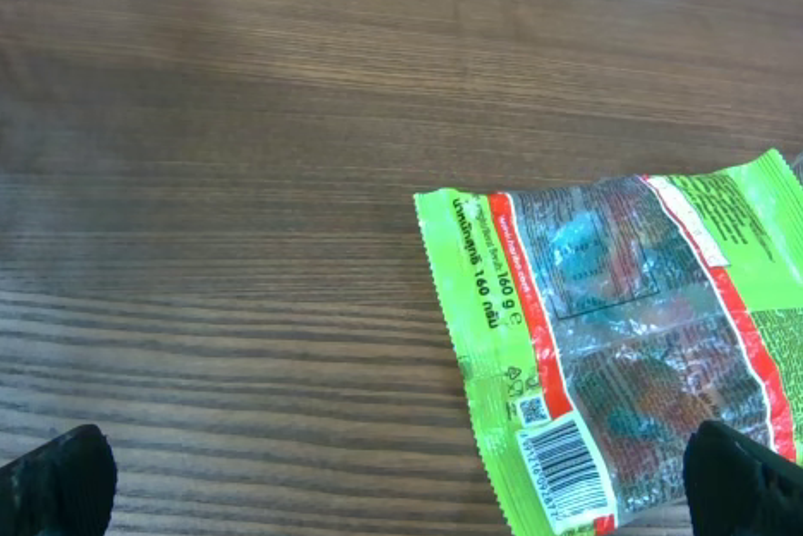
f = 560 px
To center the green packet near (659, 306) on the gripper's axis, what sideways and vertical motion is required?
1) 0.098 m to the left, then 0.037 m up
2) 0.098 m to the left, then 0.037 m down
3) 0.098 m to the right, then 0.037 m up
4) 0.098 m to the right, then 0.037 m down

4

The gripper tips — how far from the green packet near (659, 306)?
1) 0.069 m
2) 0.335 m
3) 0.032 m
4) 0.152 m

4

